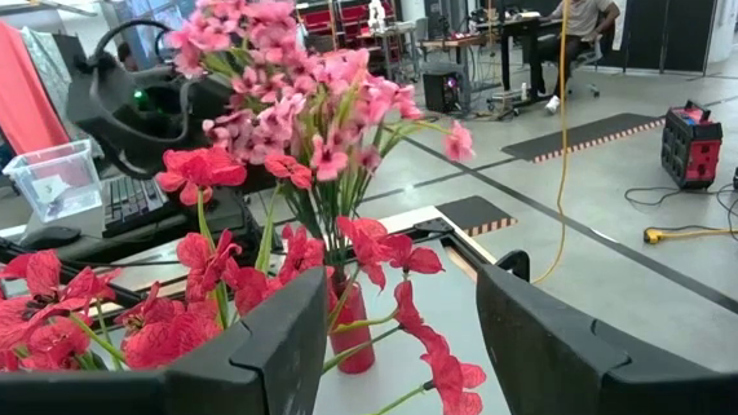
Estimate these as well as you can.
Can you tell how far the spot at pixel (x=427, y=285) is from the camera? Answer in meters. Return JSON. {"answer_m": 0.681}
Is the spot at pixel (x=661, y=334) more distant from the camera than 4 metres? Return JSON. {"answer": false}
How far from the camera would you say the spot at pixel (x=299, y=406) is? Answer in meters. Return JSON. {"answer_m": 0.075}
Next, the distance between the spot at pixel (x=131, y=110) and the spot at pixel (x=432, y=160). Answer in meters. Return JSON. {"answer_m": 3.763}
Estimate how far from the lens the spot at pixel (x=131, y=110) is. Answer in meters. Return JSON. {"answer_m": 0.376}
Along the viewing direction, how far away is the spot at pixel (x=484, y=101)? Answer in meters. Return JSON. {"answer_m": 5.472}
